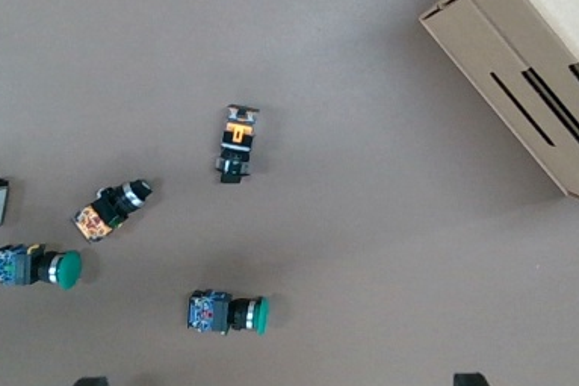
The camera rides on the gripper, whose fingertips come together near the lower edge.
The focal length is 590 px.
**How far does the hand have to reach forward to get level with the green push buttons near (x=232, y=312)?**
41.7 cm.

**How far do I shift left or right to line up with the green push buttons near (x=232, y=312)?**
Left by 7.6 cm.

